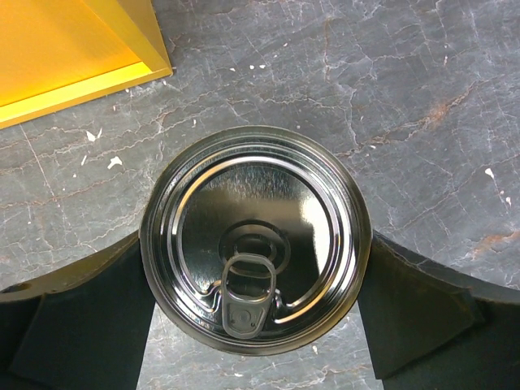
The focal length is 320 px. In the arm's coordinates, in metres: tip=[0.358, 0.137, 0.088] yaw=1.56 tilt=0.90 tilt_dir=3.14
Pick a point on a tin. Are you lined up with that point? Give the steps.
Tin: pixel (255, 231)
Where the gripper would land, going straight down: (256, 231)
Offset right in the picture ≈ 0.000 m
Offset up in the picture ≈ 0.003 m
Picture right, in the arm's axes = (cos(yaw), sin(yaw)) = (cos(1.56), sin(1.56)) = (0.011, 1.000)
Picture up, in the arm's axes = (-sin(yaw), cos(yaw)) = (-1.000, 0.011)
Move = offset right · picture right + offset up · picture up = 0.000 · (0.011, 1.000) + 0.003 · (-1.000, 0.011) = (-0.003, 0.000) m
New position = tip + move = (0.358, 0.137) + (-0.003, 0.000) = (0.355, 0.137) m
Length of the move = √((-0.003)² + 0.000²) = 0.003 m
Lined up (within 0.02 m)? 0.003 < 0.02, so yes
